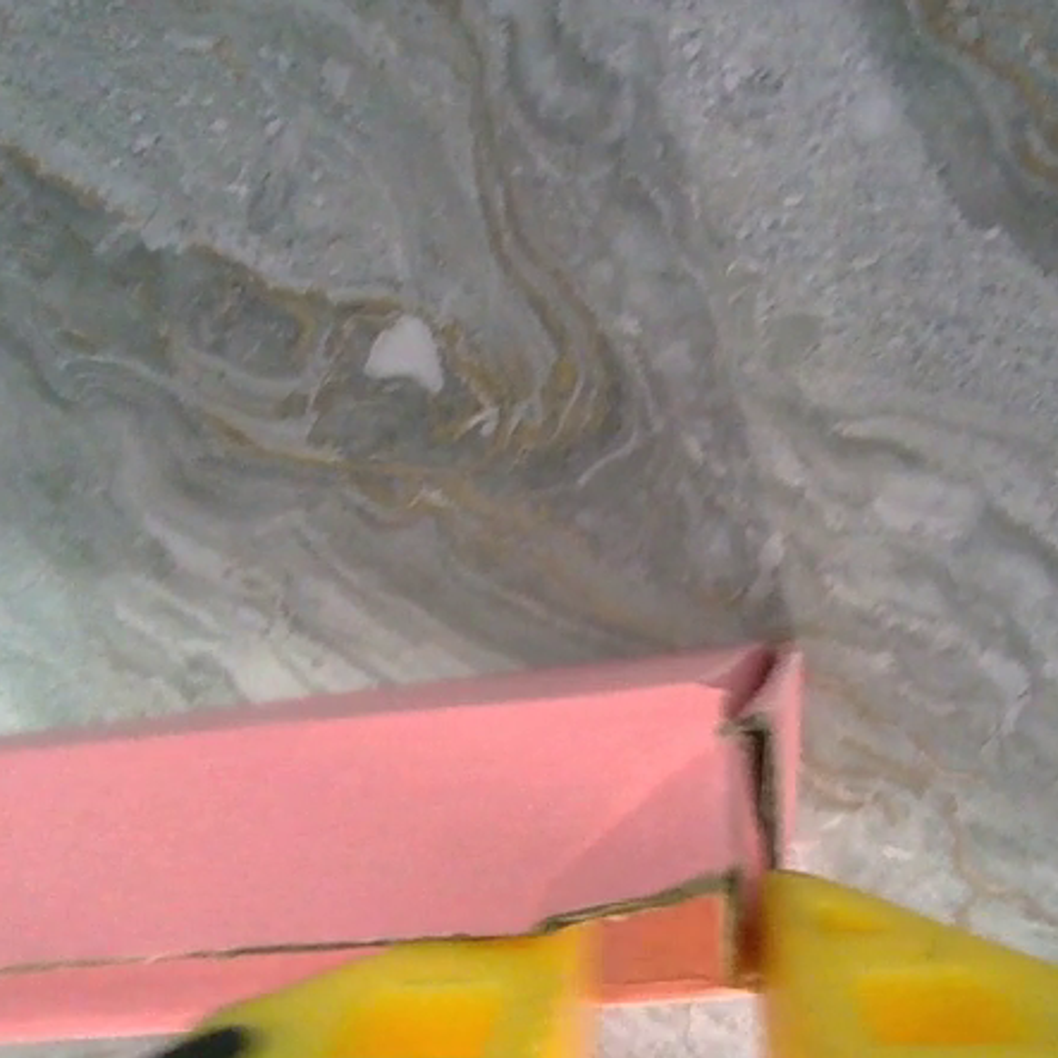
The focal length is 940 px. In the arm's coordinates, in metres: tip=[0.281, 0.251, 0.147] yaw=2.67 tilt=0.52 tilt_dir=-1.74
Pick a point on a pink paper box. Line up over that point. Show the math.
Pink paper box: at (106, 882)
Where the gripper would land: (675, 927)
Error right in the picture ≈ -0.059 m
Error up in the picture ≈ 0.005 m
Picture right, in the arm's axes = (cos(yaw), sin(yaw)) = (cos(2.67), sin(2.67)) = (-0.891, 0.454)
Picture up, in the arm's axes = (-sin(yaw), cos(yaw)) = (-0.454, -0.891)
Move = error right · picture right + error up · picture up = -0.059 · (-0.891, 0.454) + 0.005 · (-0.454, -0.891) = (0.050, -0.031) m
Goal = tip + move = (0.281, 0.251) + (0.050, -0.031) = (0.331, 0.220) m
Distance to move = √(0.050² + (-0.031)²) = 0.059 m
Lined up before the move (within 0.02 m)? 0.059 ≥ 0.02, so no
